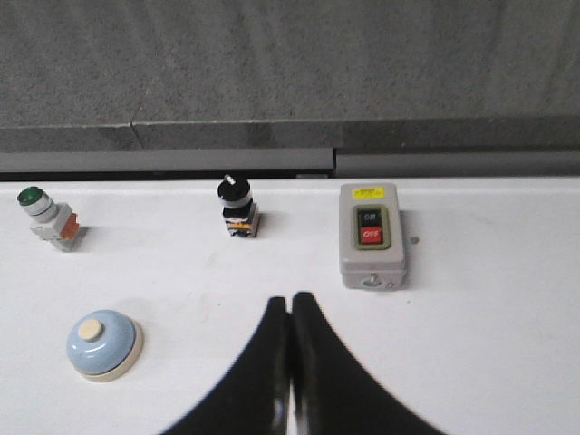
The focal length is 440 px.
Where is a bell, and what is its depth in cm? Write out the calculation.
Location: (104, 343)
Endpoints: (74, 326), (133, 364)
Size in pixels = √((133 - 74)² + (364 - 326)²) = 70 px
True size ≈ 6.3 cm
Depth = focal length × true size / size in pixels = 440 × 6.3 / 70 = 39.6 cm
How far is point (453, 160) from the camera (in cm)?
47.2
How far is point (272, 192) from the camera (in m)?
0.510
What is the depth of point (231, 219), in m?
0.443
